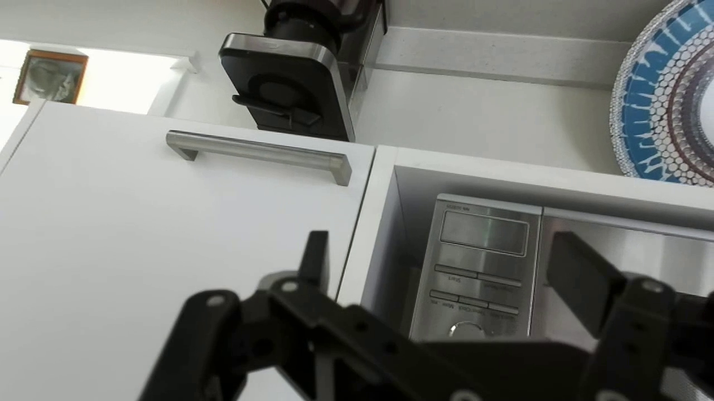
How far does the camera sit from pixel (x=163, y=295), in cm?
Around 35.1cm
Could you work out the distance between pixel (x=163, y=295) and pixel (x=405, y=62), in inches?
Around 26.6in
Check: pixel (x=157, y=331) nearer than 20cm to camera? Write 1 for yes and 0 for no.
0
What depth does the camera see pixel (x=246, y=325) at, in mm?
Around 109mm
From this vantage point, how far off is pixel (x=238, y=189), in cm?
Around 38.0cm
